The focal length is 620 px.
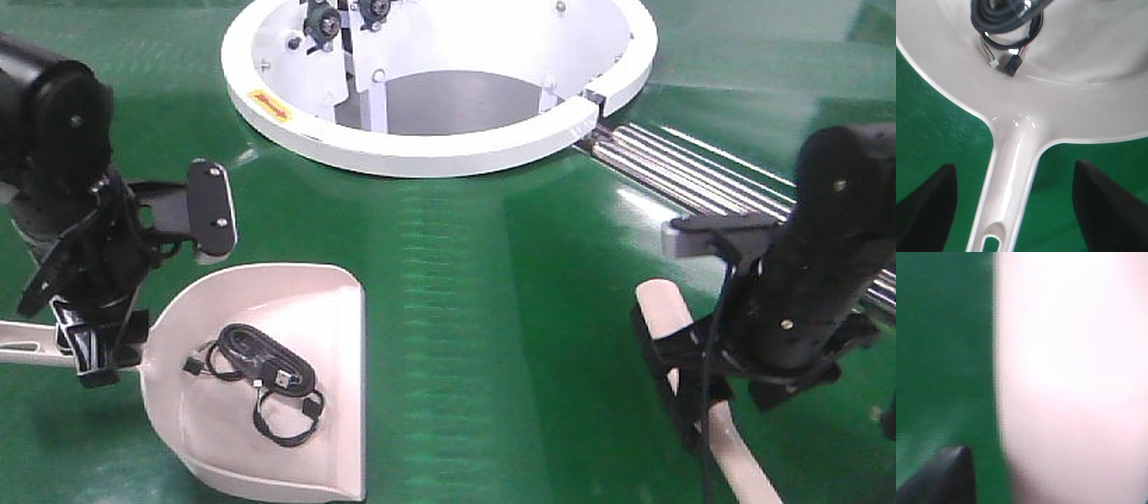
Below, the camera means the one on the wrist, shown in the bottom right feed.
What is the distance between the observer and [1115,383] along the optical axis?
118mm

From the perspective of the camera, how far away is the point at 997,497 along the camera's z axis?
0.673 feet

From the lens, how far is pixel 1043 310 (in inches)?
4.36

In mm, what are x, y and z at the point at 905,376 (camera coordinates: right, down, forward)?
(-34, -1, 193)

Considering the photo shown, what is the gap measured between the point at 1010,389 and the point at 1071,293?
0.087 feet

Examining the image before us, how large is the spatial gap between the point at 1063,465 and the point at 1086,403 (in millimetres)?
17

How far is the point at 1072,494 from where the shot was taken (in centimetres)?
13.7

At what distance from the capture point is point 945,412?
196 mm

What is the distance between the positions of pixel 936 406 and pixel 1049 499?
6.5 cm

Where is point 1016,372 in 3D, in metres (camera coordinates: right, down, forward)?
(-0.001, -0.001, 0.121)

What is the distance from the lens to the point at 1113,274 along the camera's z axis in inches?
4.25

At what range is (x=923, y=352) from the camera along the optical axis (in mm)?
189

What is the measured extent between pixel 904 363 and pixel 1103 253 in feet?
0.33

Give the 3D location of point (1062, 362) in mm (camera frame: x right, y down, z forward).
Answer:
(8, -3, 116)

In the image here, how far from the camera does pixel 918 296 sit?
0.18 m

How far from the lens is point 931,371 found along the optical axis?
191 millimetres
